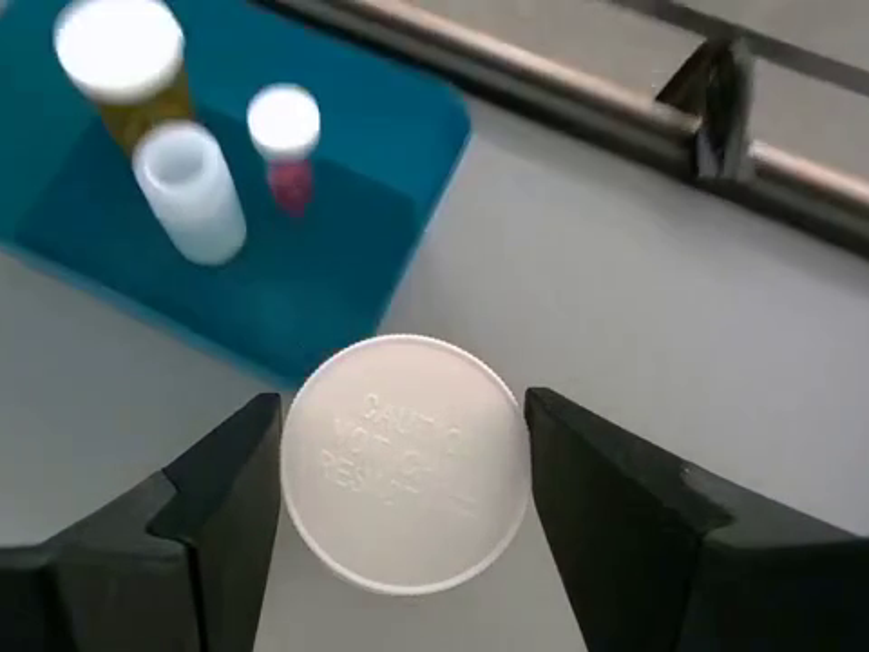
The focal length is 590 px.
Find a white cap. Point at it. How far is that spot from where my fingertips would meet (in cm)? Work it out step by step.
Where the fingertips would meet: at (416, 422), depth ~ 10.9 cm
White cap: at (404, 435), depth ~ 10.5 cm
Forward = object depth - fingertip depth = 10.5 - 10.9 = -0.4 cm
Right of the fingertips ~ -0.2 cm
Down from the fingertips ~ 0.2 cm
Total distance = sqrt(forward**2 + right**2 + down**2) = sqrt((-0.4)**2 + (-0.2)**2 + 0.2**2) = 0.5 cm
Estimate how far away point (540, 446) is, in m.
0.10
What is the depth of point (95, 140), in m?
0.28
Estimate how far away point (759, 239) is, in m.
0.27
